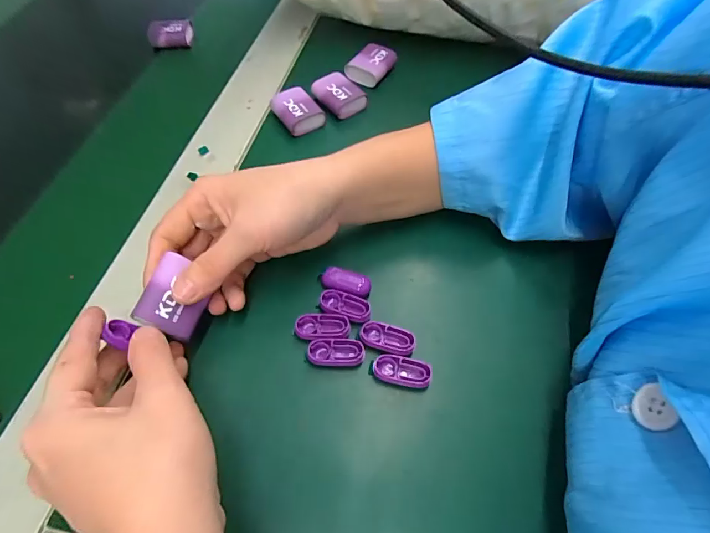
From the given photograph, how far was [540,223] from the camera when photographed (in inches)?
10.95

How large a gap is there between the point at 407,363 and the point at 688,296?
13.6 centimetres

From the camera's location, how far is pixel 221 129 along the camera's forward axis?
362 mm

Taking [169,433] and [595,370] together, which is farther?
[595,370]

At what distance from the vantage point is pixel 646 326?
0.627 ft

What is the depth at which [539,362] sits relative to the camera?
10.94 inches

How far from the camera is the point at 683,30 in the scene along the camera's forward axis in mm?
205

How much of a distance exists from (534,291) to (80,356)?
27.2 cm

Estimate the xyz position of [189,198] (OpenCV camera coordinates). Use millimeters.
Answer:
(-97, -39, 242)

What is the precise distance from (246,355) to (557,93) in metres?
0.26

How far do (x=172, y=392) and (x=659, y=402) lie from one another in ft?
0.69

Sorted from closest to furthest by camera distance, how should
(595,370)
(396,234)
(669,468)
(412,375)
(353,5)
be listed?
1. (669,468)
2. (595,370)
3. (412,375)
4. (396,234)
5. (353,5)

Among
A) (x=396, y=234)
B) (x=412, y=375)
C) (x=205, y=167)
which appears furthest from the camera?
(x=205, y=167)

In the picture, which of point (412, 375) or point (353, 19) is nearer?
point (412, 375)

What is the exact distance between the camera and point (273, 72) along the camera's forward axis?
41.7cm

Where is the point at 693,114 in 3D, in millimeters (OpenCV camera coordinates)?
(155, -69, 197)

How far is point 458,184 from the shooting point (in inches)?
10.81

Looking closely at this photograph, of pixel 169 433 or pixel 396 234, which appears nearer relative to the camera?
pixel 169 433

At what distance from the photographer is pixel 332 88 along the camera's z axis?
37.4cm

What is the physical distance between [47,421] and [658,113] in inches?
12.13

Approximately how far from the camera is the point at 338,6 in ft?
1.34

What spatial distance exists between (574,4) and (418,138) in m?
0.21

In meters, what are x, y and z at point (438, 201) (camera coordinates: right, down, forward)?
(0.057, -0.044, 0.290)
